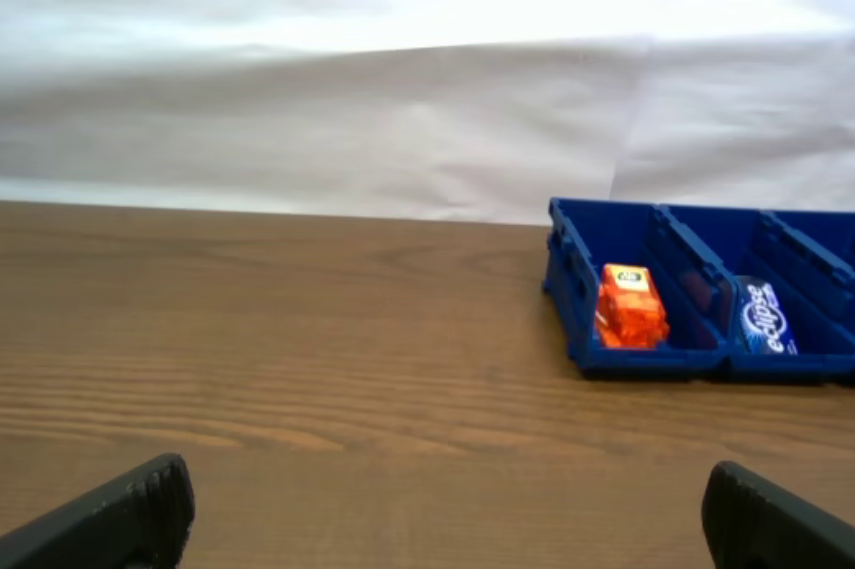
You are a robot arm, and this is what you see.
Input: left shift needed to align gripper with the blue pack at column 763, row 320?
Output: Nope
Input: how much to nudge the hand left or right for the orange candy at column 632, row 314
I need it in centimetres. Roughly is fine. Use a full sentence.
Output: Relative to the jaws, the side-to-side position of the orange candy at column 632, row 314 is 13 cm to the right.
Input: How far ahead along the tool axis is the orange candy at column 632, row 314 from the TCP in centimetres? Roughly is fine. Use a full sentence.
Output: Along where the gripper points, the separation between its tips and the orange candy at column 632, row 314 is 29 cm.
Input: How far in front of the tool tip does the blue pack at column 763, row 320 sit along the gripper's pointing direction, ignoring sideways offset in centimetres? Roughly is fine. Use a full sentence.
Output: The blue pack at column 763, row 320 lies ahead of the gripper tips, along the gripper axis, by 30 cm.
